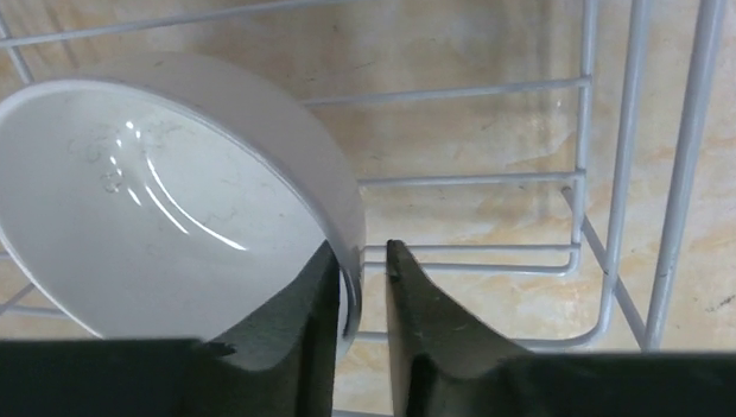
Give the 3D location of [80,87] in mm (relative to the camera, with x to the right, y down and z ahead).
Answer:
(-64, -27, 112)

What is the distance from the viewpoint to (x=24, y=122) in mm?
132

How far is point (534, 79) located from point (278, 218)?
0.098 m

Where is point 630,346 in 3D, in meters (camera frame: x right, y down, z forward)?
(0.114, 0.060, 0.226)

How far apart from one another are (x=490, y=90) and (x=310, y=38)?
6.7 cm

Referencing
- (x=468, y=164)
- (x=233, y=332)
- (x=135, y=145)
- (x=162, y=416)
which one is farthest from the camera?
(x=468, y=164)

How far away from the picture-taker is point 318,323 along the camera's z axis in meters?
0.087

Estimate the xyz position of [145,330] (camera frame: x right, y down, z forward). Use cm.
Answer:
(-7.6, 4.2, 17.5)

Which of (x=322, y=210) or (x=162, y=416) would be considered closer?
(x=162, y=416)

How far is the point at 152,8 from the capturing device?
0.605 feet

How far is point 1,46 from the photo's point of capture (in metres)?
0.209

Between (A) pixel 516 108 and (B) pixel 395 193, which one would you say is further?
(B) pixel 395 193

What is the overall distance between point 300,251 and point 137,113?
2.71 inches

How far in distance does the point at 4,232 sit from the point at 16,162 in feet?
0.074

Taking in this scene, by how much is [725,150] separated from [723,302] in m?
0.068

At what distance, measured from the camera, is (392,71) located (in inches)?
6.99

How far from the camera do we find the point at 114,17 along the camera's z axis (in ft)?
0.623

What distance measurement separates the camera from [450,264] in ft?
0.726

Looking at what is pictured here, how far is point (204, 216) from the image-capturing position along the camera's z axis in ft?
0.603

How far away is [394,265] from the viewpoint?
12.1 cm

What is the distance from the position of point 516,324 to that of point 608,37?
0.131 m

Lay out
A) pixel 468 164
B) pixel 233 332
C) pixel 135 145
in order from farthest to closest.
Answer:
pixel 468 164, pixel 135 145, pixel 233 332

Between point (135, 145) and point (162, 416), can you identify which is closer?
point (162, 416)
